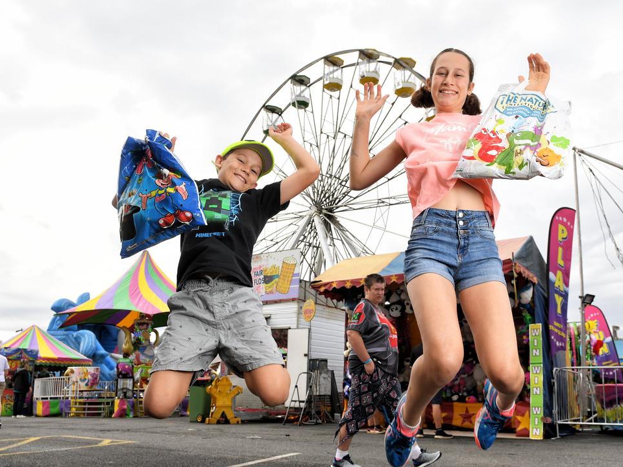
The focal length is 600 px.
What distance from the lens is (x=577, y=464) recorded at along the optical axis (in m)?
4.54

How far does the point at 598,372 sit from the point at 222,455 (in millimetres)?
6142

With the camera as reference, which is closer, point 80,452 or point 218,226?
point 218,226

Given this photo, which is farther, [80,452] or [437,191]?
[80,452]

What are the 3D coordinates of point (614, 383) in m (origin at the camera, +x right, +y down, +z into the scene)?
(4.09, 2.03, 7.86)

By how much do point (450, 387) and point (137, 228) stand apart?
24.6ft

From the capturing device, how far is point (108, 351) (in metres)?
29.4

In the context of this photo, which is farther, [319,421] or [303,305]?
[303,305]

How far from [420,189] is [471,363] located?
295 inches

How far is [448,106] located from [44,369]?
2012 centimetres

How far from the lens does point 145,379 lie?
14811mm

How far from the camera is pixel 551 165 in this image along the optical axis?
7.53 ft

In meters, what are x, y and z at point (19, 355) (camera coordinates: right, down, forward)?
(-8.29, 3.46, 17.68)

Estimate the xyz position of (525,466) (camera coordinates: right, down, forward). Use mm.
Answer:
(1607, 1749, 4402)

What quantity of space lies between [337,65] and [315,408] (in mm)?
11736

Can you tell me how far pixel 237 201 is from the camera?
3.17 metres

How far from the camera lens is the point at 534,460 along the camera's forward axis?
15.8 feet

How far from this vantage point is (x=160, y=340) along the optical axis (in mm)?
2962

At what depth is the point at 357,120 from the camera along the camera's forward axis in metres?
2.81

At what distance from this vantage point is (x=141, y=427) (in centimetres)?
974

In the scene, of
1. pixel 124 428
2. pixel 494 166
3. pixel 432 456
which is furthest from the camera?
pixel 124 428

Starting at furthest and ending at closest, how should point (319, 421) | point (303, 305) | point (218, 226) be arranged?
point (303, 305) → point (319, 421) → point (218, 226)

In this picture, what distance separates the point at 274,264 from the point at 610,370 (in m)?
10.0
